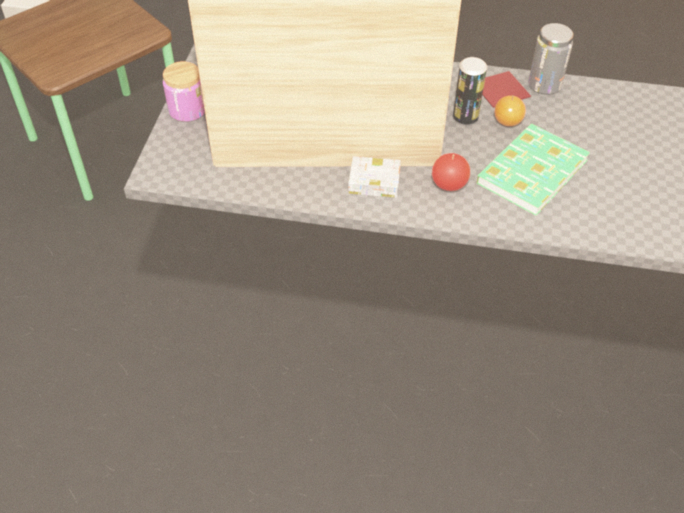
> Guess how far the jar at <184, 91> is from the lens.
166cm
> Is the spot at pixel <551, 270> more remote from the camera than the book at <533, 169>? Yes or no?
yes
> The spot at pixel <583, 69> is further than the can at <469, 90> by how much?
158cm
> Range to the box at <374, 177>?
158cm
